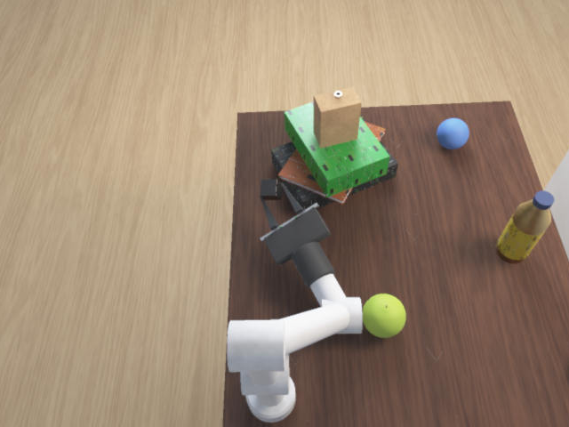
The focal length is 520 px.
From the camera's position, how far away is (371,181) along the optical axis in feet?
3.54

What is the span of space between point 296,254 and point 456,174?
16.58 inches

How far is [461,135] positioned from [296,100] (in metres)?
1.27

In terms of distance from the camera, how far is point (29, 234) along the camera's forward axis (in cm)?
194.6

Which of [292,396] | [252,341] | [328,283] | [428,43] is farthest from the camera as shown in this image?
[428,43]

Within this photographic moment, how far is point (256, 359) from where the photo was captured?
60.6 centimetres

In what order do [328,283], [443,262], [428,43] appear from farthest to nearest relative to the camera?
[428,43], [443,262], [328,283]

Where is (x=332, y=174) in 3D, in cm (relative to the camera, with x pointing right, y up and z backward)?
(9.0, 7.3, -97.9)

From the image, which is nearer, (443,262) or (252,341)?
(252,341)

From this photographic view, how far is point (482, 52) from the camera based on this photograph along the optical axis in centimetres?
240.3

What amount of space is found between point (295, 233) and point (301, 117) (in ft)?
0.85

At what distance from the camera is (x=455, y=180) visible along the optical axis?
110.0 centimetres

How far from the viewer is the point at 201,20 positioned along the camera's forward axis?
8.615ft

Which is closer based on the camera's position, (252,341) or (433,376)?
(252,341)

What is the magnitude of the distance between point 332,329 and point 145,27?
2271 millimetres

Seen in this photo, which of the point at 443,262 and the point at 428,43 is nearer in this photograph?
the point at 443,262

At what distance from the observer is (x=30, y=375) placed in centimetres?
164.5

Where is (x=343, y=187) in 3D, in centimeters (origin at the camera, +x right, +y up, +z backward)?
(11.6, 5.1, -101.4)

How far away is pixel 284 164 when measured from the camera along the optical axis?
1.08 metres

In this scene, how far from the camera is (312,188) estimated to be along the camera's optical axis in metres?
1.03

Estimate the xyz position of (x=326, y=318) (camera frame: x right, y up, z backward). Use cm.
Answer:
(6.4, -15.9, -78.5)

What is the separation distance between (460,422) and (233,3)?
2.41 metres

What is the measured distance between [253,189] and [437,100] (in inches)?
55.82
